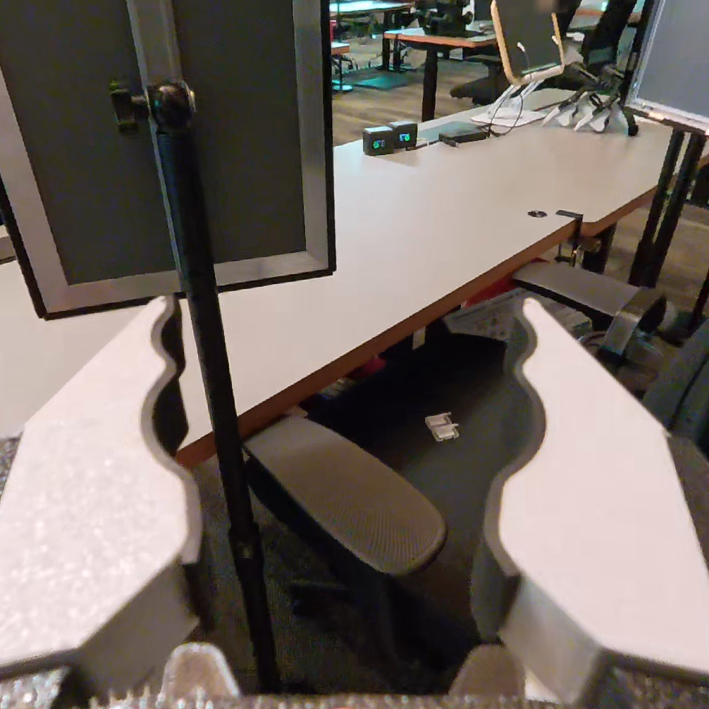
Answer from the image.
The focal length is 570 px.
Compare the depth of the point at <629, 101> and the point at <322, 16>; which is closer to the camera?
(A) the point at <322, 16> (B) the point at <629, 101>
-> A
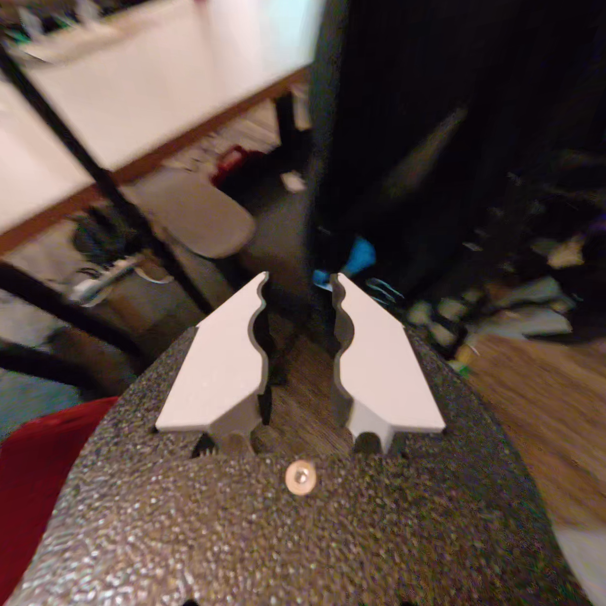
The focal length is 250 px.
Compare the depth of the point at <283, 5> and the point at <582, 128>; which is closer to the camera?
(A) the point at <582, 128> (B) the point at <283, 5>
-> A
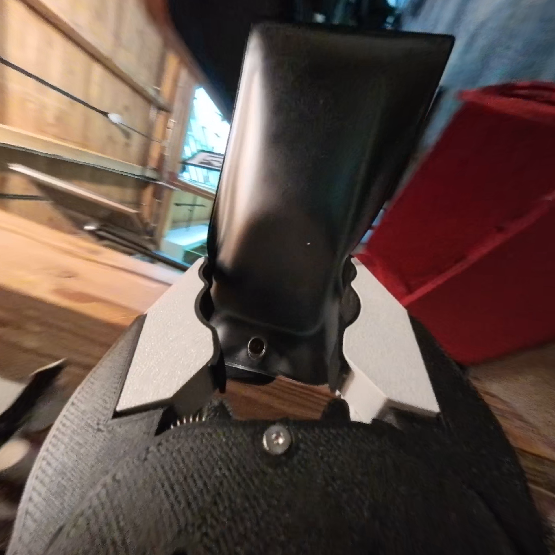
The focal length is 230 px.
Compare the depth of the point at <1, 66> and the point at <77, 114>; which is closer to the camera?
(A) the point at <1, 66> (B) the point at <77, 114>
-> A
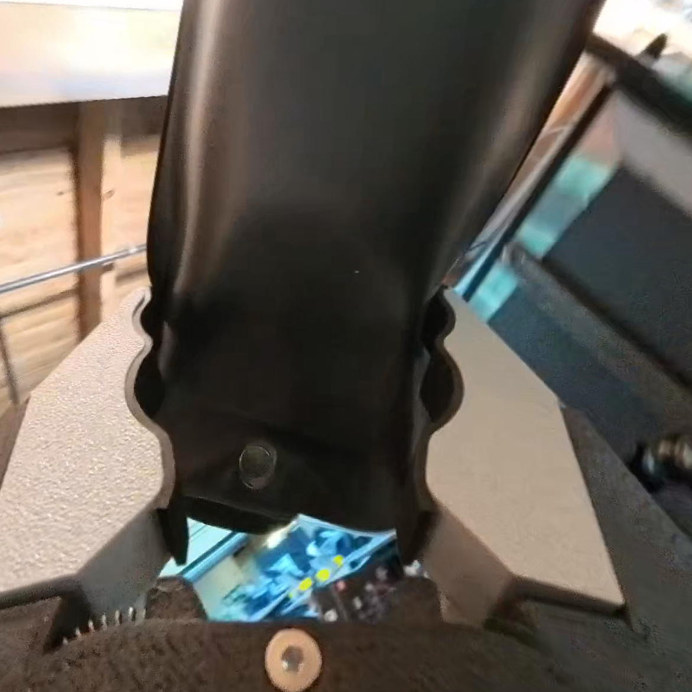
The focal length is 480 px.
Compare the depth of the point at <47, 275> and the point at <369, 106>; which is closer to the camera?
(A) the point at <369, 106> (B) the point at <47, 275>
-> A
